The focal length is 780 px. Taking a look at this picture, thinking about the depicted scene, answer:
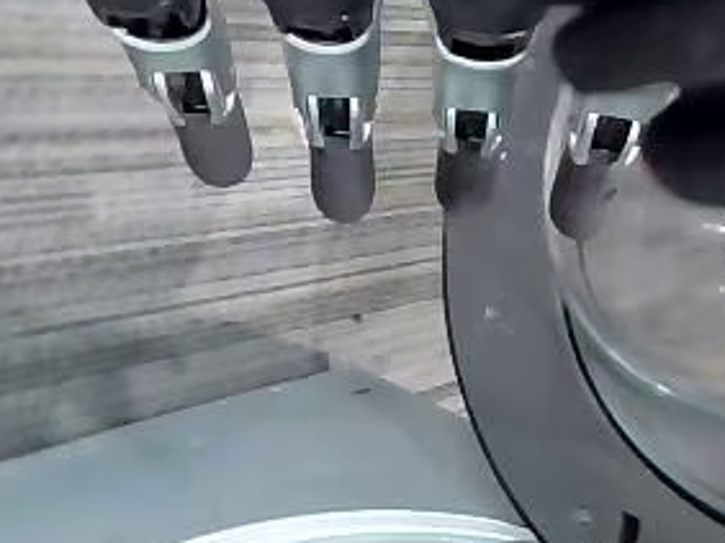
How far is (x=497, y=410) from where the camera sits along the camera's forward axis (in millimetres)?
381

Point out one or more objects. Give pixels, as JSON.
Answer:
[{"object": "door", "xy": [680, 423]}]

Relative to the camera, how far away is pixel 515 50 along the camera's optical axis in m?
0.142

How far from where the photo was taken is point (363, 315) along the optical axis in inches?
29.08

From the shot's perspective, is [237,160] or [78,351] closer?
[237,160]

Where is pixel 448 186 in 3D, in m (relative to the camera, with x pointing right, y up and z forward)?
(0.022, 0.022, 0.197)

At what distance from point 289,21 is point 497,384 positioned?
26.8 cm

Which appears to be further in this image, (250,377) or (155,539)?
(250,377)

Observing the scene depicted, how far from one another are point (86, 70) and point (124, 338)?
18.6 cm

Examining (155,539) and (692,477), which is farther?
(155,539)

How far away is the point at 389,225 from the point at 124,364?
26.1 centimetres

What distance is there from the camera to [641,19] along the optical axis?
0.209 ft

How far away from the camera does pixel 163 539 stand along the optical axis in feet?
1.399

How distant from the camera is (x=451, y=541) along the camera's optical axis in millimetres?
402

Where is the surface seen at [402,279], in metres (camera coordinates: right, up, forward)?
(0.040, -0.008, 0.755)

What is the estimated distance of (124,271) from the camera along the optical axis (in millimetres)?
591

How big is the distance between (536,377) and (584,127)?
0.237m

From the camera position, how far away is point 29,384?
0.569m
